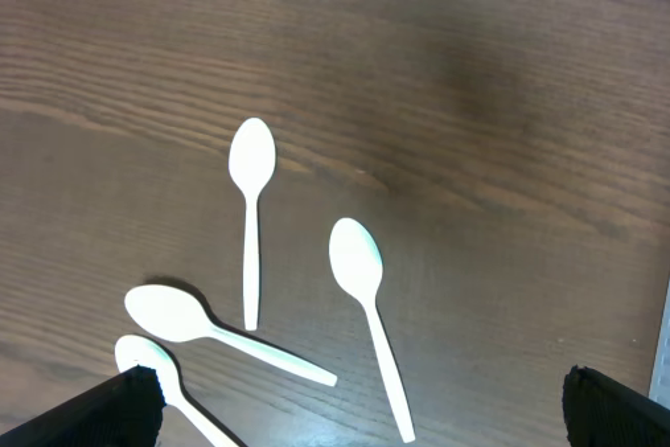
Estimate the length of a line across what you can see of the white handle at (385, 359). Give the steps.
Real size ~ 10.1 cm
Opposite edges: (370, 305), (410, 441)
Size in the image = sqrt((410 - 370)**2 + (441 - 305)**2) = 142 px
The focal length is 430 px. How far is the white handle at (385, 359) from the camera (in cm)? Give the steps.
Distance = focal length * real size / size in the image = 430 * 10.1 / 142 = 30.6 cm
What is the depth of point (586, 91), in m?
0.335
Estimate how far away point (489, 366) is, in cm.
31.0
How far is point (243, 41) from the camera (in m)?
0.361
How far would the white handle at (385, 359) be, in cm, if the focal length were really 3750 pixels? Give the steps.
Distance = focal length * real size / size in the image = 3750 * 10.1 / 142 = 266.7 cm
